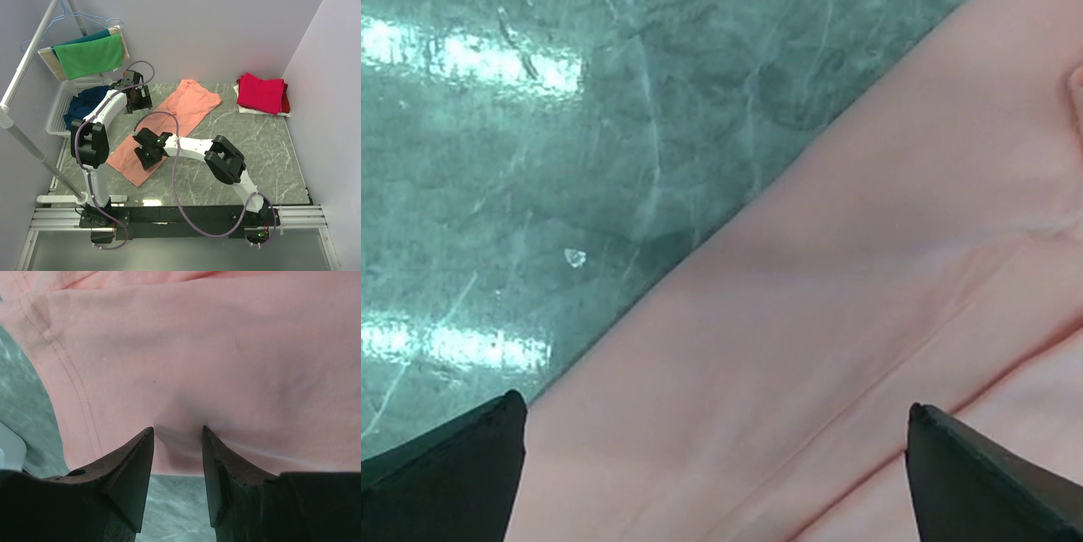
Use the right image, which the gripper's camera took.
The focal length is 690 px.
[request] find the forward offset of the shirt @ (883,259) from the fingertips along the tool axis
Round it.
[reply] Approx. 4 inches.
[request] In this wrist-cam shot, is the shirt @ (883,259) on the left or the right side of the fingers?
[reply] Right.
